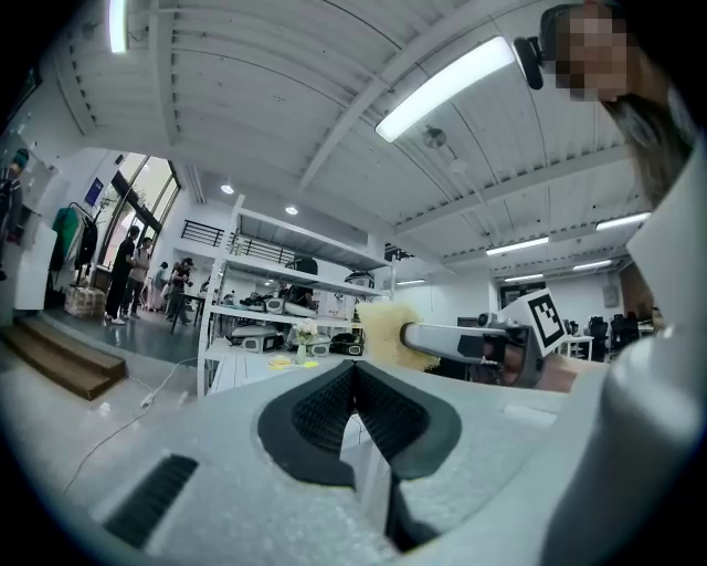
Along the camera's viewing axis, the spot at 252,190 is 363.6 centimeters out.
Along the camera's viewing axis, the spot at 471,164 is 149.5 centimeters out.
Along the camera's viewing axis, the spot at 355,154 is 169.8 centimeters out.
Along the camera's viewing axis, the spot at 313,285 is 205.7 centimeters out.
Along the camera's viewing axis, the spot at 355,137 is 147.1 centimeters out.
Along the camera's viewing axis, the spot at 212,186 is 383.1 centimeters out.
